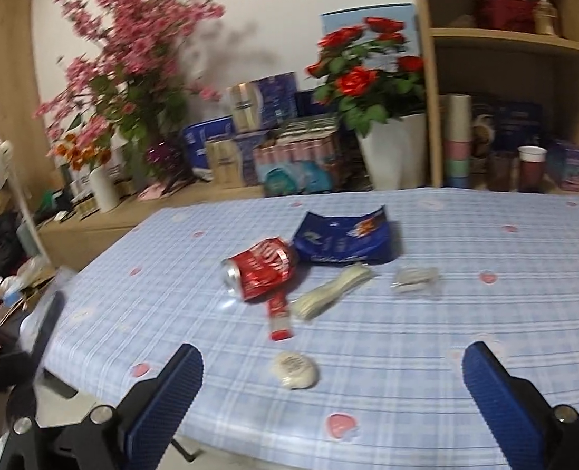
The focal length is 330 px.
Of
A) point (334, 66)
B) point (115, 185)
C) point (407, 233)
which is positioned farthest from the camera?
point (115, 185)

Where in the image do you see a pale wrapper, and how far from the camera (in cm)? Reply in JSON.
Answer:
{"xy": [331, 287], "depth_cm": 40.6}

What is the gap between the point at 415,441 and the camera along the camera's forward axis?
212 mm

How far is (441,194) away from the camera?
0.634 metres

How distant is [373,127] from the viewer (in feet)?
2.186

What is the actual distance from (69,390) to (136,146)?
1012 millimetres

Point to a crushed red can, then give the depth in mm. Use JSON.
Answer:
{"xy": [263, 266], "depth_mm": 450}

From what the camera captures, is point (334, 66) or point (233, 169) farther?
point (233, 169)

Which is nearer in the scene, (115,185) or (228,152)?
(228,152)

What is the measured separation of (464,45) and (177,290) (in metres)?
0.840

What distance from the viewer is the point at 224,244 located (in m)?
0.623

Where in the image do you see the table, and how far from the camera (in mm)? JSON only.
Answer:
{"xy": [545, 319], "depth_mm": 278}

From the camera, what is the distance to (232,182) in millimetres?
1063

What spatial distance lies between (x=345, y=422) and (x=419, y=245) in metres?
0.316

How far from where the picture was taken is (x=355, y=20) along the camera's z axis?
2.567 ft

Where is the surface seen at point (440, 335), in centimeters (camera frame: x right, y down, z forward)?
(16.0, 10.7, 30.8)

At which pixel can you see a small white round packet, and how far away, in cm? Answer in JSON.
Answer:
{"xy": [296, 370], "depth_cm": 29.9}

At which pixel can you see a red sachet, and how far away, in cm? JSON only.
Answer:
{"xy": [280, 319], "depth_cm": 38.6}

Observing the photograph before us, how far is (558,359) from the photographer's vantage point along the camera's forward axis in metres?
0.226

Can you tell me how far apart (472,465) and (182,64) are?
4.694 feet

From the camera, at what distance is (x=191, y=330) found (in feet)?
1.342

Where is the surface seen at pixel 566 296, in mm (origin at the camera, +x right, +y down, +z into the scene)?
(345, 73, 293)

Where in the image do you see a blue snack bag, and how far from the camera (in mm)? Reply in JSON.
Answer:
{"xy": [345, 240], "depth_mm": 509}
